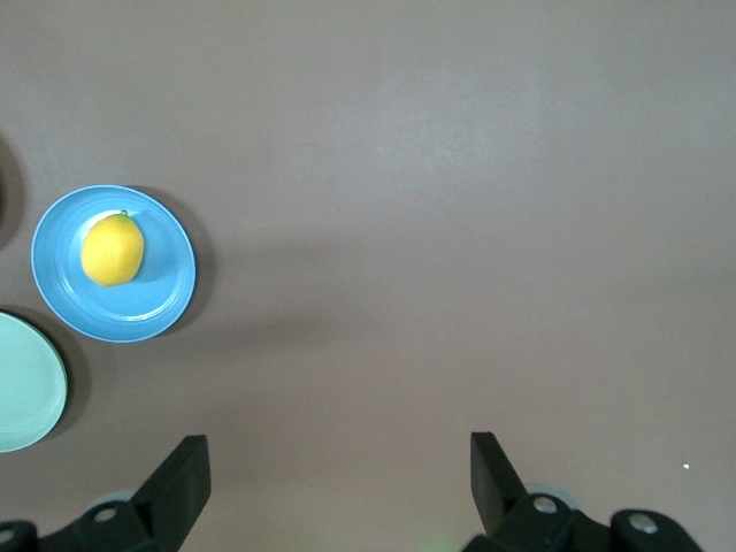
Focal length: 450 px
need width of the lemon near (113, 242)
7.4 cm.
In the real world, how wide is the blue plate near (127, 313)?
20.0 cm.
